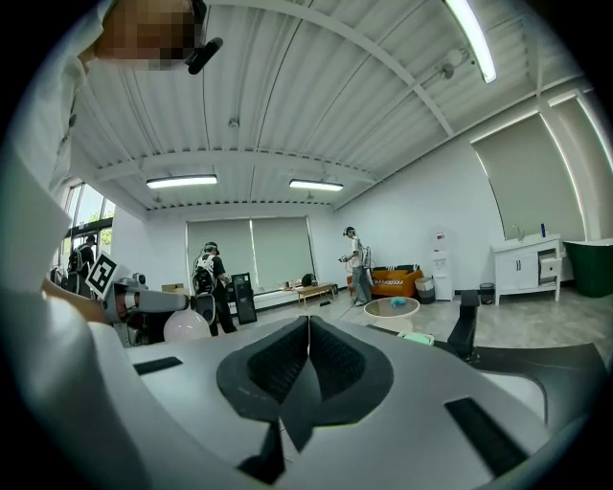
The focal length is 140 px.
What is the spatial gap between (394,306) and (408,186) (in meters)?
2.598

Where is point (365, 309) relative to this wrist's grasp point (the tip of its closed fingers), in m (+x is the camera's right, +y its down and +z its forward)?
(0.651, 0.682, 1.412)

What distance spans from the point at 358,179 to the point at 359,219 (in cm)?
134.4

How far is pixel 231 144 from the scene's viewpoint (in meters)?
1.738

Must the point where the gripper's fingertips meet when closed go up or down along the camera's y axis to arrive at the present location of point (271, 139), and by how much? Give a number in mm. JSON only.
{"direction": "up", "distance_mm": 1620}

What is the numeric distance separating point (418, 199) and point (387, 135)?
1418 millimetres

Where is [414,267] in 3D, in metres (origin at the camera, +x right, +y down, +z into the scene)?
(2.201, 0.461, 2.628)

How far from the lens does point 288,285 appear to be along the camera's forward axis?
4.098m

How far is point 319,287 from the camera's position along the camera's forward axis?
3558 millimetres

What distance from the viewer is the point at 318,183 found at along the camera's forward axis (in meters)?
2.676

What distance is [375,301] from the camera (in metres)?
1.695

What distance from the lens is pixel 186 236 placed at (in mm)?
3100

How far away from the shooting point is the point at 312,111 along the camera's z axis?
144.8cm

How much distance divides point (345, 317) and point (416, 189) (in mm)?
2912

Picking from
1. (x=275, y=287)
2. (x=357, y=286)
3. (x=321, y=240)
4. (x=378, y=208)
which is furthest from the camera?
(x=321, y=240)

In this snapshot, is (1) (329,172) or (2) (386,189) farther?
(2) (386,189)

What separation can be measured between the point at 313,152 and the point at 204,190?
247.8 cm

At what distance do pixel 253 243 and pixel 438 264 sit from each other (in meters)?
4.262

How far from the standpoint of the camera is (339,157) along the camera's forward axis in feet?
8.085

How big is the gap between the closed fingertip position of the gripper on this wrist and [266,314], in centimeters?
359.6

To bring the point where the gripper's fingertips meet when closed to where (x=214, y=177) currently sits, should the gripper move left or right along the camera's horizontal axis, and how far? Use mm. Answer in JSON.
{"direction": "left", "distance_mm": 1470}

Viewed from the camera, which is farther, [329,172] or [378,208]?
[378,208]

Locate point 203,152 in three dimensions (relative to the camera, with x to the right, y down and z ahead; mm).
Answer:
(-1581, -1394, 1662)

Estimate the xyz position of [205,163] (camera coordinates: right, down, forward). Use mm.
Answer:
(-1559, -1241, 1730)

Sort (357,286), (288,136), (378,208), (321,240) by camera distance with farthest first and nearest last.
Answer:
(321,240) > (378,208) > (357,286) > (288,136)

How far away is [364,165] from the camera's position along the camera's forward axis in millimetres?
2782

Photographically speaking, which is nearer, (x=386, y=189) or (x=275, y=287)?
(x=386, y=189)
